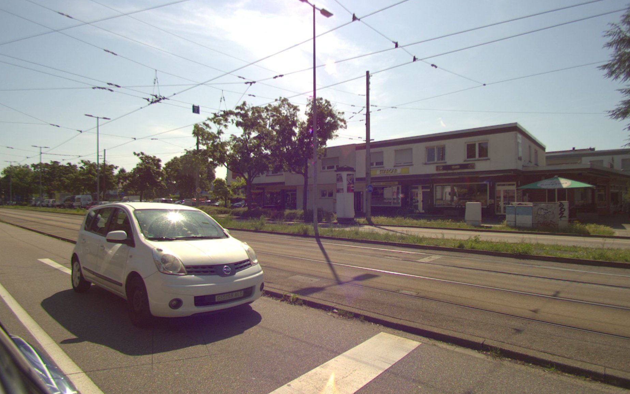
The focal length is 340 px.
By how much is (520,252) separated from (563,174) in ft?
68.3

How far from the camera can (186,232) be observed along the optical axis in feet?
19.5

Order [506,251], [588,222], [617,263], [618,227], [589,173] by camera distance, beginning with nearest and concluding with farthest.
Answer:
1. [617,263]
2. [506,251]
3. [618,227]
4. [588,222]
5. [589,173]

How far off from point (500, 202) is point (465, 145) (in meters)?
8.01

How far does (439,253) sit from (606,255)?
3.84 m

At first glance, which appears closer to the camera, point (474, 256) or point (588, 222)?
point (474, 256)

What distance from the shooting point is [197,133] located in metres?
33.6

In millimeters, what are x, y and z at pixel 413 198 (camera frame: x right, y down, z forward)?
(10250, 169, 35212)

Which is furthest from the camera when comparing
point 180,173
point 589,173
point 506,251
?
point 180,173

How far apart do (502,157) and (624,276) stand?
20077 mm

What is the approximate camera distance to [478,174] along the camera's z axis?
26102 mm

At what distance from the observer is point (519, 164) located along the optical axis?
25002 mm

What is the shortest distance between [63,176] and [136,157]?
36.2 m

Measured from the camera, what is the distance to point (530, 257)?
9.10 meters

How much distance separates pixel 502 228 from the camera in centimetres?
1940

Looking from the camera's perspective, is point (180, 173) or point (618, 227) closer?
point (618, 227)

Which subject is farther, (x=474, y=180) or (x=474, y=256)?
(x=474, y=180)

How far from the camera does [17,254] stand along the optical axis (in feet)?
33.6

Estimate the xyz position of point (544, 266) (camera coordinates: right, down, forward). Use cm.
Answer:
(544, 160, 810)

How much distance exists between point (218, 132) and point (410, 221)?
21.0 metres

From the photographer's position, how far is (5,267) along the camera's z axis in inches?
317

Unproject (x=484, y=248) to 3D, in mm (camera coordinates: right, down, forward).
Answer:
(4954, 1461, 9970)

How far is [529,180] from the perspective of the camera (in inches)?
1055
